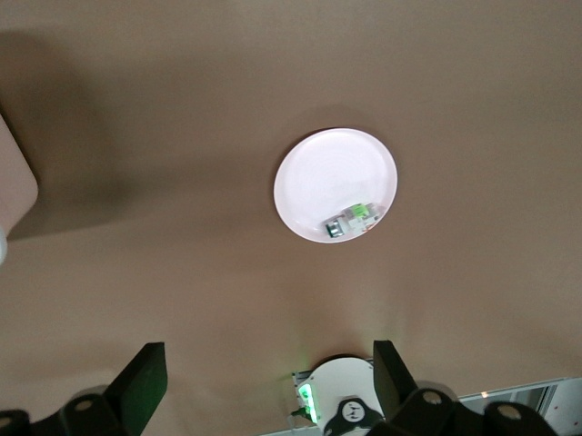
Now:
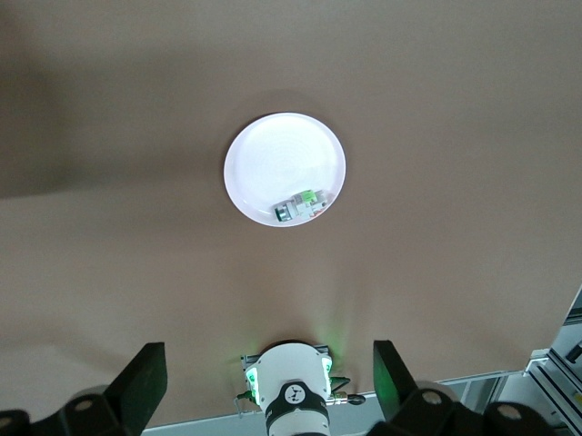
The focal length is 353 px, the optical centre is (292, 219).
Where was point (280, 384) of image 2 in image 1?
[337, 401]
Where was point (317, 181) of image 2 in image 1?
[368, 194]
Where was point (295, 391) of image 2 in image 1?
[353, 409]
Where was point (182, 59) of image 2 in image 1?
[230, 83]
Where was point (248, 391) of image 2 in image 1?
[302, 408]
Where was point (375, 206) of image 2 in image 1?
[427, 216]
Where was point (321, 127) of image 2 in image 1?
[371, 140]
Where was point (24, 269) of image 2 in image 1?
[82, 297]
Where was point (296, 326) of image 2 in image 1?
[347, 340]
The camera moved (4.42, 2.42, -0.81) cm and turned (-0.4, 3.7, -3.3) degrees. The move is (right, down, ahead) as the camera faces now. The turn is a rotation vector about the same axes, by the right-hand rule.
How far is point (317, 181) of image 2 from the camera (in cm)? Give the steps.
In image 1: (368, 194)
Lens distortion: small
Corrected for the turn = (368, 194) rotated by (0.4, -3.7, 3.3) degrees = (346, 196)
Parallax in x = 346 - 317 = 29 px
Pixels from centre = 346 - 292 = 54 px
Depth = (focal length * move right - pixels from centre * move ahead) / parallax = (353 * 4.42 - 54 * (-0.81)) / 29 = (1560.26 - (-43.74)) / 29 = 1604 / 29 = 55.3 cm
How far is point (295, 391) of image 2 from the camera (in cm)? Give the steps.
In image 1: (353, 409)
Lens distortion: small
Corrected for the turn = (353, 409) rotated by (0.4, -3.7, 3.3) degrees = (319, 407)
Parallax in x = 319 - 295 = 24 px
Pixels from centre = 319 - 292 = 27 px
Depth = (focal length * move right - pixels from centre * move ahead) / parallax = (353 * 4.42 - 27 * (-0.81)) / 24 = (1560.26 - (-21.87)) / 24 = 1582.13 / 24 = 65.9 cm
